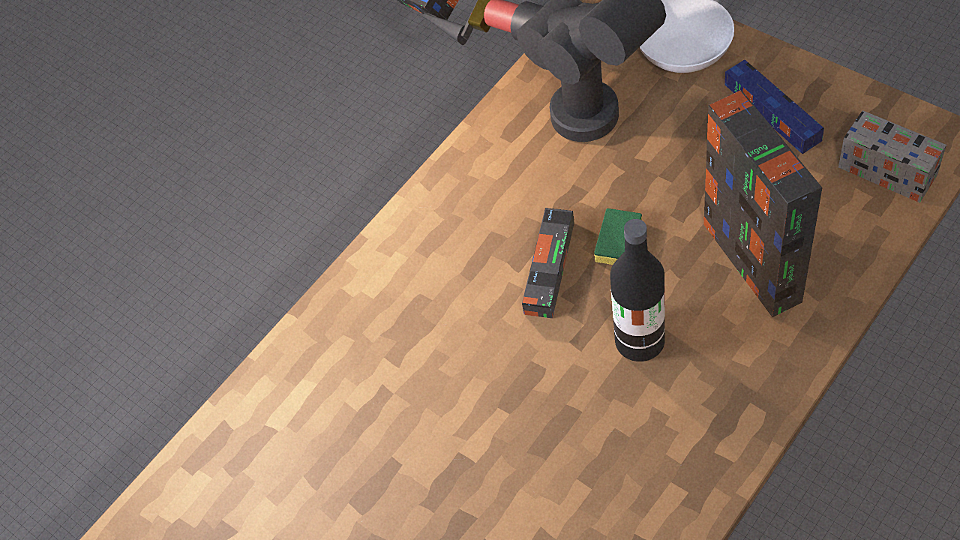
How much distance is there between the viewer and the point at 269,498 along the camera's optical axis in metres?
1.820

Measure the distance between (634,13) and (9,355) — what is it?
1.780 meters

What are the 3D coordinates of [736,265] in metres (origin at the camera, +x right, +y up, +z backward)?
(0.400, 0.008, -1.919)

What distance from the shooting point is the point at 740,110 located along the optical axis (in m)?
1.721

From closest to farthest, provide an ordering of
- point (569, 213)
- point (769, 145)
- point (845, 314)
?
point (769, 145)
point (845, 314)
point (569, 213)

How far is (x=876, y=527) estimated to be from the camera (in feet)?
7.806

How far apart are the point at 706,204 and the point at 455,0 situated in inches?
24.53

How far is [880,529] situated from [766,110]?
881 mm

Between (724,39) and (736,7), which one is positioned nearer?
(724,39)

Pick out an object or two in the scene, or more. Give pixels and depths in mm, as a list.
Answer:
- box (891, 156): 1910 mm
- bottle (637, 297): 1708 mm

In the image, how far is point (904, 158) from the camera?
1.905 meters

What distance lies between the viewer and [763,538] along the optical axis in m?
2.397

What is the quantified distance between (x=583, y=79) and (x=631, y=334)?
0.455 meters

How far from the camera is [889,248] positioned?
6.280 ft

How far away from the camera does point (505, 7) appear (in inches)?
82.49

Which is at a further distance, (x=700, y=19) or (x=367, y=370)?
(x=700, y=19)

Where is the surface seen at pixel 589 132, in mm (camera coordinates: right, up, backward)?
(185, 232, -2078)

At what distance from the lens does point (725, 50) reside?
2.107 m
